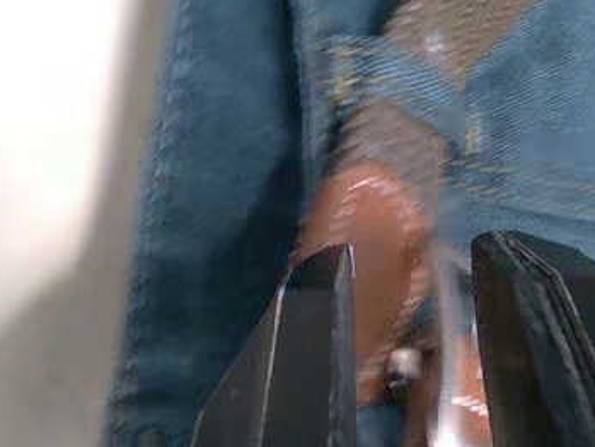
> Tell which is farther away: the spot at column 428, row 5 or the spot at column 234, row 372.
spot at column 428, row 5
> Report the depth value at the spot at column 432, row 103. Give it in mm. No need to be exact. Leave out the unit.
117
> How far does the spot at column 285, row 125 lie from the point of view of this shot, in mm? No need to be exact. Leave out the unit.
119
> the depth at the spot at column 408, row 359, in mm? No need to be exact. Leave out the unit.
103
